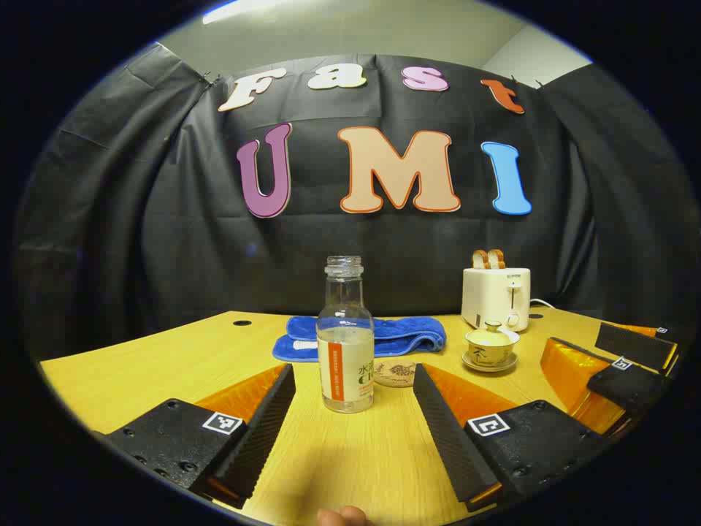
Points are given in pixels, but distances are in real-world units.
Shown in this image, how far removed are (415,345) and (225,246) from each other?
2.287 ft

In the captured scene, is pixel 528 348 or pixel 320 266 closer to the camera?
pixel 528 348

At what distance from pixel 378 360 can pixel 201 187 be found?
0.906m

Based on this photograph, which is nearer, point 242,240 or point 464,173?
point 464,173

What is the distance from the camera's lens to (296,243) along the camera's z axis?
703mm

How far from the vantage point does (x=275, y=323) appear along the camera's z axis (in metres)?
0.652

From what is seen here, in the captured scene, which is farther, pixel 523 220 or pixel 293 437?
pixel 523 220

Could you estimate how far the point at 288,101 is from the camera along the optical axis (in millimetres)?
679

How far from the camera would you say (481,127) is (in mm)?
604

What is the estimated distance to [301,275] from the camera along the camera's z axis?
72.3cm

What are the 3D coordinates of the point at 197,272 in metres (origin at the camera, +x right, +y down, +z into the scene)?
(-0.575, 0.036, 0.743)

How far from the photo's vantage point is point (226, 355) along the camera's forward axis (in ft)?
1.303

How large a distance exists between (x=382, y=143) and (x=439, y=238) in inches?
14.86

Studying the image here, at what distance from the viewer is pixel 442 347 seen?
39.9 centimetres

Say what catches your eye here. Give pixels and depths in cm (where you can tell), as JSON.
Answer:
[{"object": "uncapped clear plastic water bottle", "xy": [345, 337]}, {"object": "wooden desk", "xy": [168, 364], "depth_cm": 30.1}]

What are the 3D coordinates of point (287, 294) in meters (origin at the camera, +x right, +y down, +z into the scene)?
(-0.206, 0.117, 0.734)

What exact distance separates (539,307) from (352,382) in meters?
0.755

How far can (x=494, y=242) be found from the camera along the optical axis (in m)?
0.617
